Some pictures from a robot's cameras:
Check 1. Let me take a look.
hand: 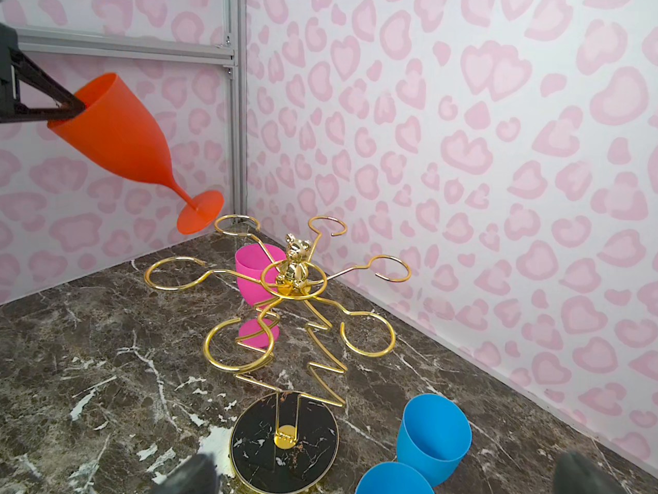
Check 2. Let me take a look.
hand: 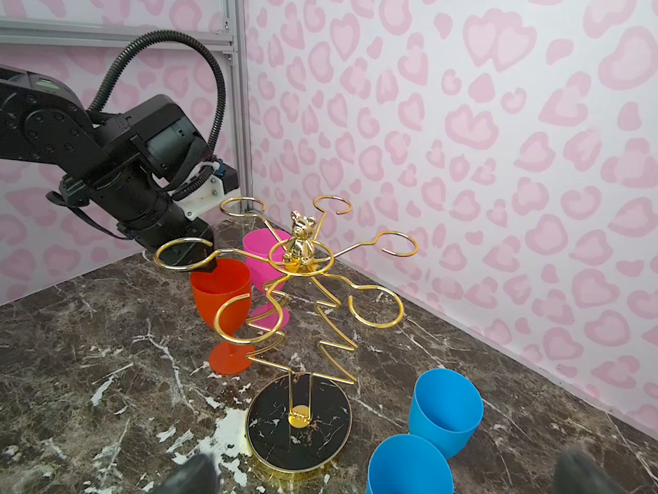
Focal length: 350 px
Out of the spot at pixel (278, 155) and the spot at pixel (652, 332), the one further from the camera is the spot at pixel (278, 155).
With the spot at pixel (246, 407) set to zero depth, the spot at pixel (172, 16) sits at 25.0 centimeters.
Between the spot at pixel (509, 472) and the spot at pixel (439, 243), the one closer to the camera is the spot at pixel (509, 472).
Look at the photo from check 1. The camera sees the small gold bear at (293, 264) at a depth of 35.7 centimeters.
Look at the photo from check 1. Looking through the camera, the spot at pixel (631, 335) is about 51.5 centimeters away.
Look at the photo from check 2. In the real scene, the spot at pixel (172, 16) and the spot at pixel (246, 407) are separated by 73.7 centimeters, point to point.
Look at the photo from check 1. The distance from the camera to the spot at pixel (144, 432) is 52.7 centimeters.
